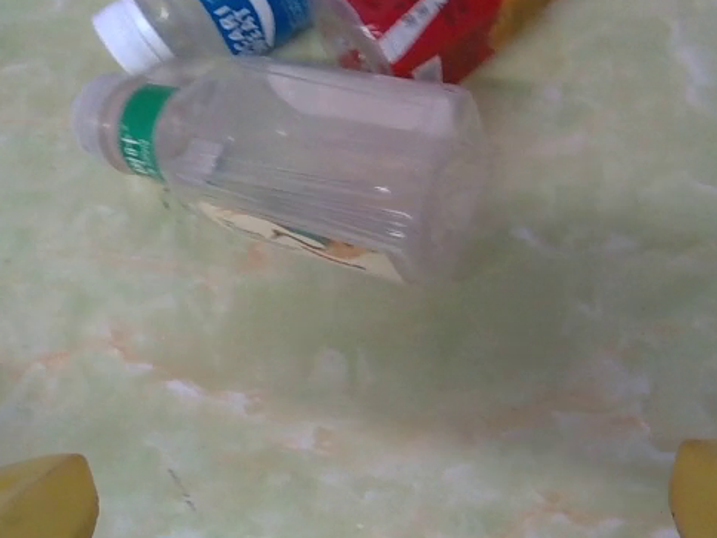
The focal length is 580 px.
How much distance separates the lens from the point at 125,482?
21.8 centimetres

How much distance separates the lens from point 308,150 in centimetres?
17.8

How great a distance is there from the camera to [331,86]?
0.607 feet

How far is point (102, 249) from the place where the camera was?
0.25 m

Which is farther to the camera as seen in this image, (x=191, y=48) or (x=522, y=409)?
(x=191, y=48)

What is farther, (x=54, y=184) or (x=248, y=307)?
(x=54, y=184)

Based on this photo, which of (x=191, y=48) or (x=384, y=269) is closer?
(x=384, y=269)

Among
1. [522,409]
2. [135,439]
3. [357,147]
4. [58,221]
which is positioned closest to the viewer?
[357,147]

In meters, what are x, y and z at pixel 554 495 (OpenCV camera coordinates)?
(0.064, 0.074, 0.187)

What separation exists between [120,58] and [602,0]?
0.674ft

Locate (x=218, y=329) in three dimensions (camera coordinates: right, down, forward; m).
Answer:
(-0.055, 0.024, 0.230)

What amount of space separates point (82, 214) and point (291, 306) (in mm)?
111

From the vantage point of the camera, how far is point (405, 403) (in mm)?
206

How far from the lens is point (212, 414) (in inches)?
8.64

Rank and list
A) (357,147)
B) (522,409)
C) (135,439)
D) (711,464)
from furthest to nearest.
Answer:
1. (135,439)
2. (522,409)
3. (357,147)
4. (711,464)

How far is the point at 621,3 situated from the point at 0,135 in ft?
0.98

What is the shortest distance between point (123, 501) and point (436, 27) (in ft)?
0.67

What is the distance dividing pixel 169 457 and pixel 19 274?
0.11 metres

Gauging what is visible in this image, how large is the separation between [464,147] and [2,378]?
0.687 ft

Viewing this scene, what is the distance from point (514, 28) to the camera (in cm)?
22.1

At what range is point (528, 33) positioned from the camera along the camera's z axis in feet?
0.80

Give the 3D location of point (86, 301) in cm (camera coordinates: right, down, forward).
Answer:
(-11.5, 1.4, 24.6)

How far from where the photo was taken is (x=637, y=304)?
200mm
